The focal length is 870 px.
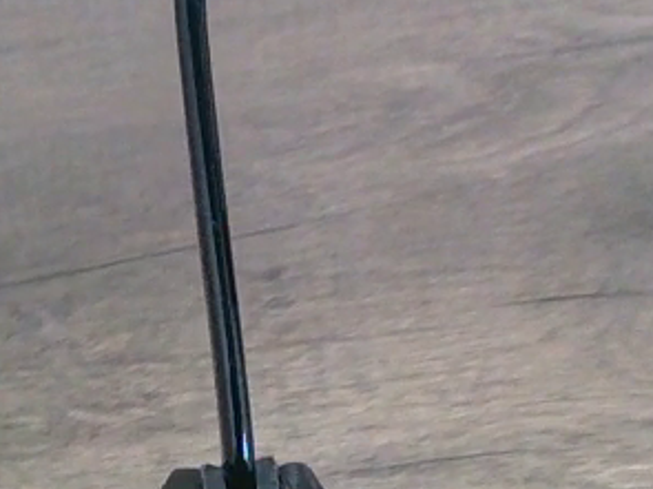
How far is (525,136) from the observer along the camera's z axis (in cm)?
30.4

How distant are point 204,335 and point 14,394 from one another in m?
0.06

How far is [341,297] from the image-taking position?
27.3cm

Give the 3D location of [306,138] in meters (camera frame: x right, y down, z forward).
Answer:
(-0.007, -0.036, 0.290)

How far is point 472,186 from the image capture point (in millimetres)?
294

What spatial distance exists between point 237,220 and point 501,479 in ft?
0.36

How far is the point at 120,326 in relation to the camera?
258 mm

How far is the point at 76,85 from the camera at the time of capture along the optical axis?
28.2 centimetres

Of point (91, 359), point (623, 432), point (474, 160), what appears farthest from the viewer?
point (474, 160)

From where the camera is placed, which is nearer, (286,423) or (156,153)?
(286,423)

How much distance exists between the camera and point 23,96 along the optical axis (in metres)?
0.28

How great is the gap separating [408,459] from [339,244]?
0.224ft

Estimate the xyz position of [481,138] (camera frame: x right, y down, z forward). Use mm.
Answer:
(52, -36, 301)

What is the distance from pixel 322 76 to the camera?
299mm

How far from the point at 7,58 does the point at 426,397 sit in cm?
17.5

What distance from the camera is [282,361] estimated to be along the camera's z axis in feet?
0.86

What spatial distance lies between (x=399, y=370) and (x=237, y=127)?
0.09m

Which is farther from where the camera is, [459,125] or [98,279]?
[459,125]

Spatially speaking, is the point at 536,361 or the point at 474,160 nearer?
the point at 536,361

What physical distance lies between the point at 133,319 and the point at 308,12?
12.7 centimetres

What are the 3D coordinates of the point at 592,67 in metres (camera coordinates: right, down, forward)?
(0.095, -0.064, 0.319)

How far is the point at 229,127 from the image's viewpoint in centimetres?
28.6

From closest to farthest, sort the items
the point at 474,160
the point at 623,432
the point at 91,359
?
the point at 91,359 < the point at 623,432 < the point at 474,160
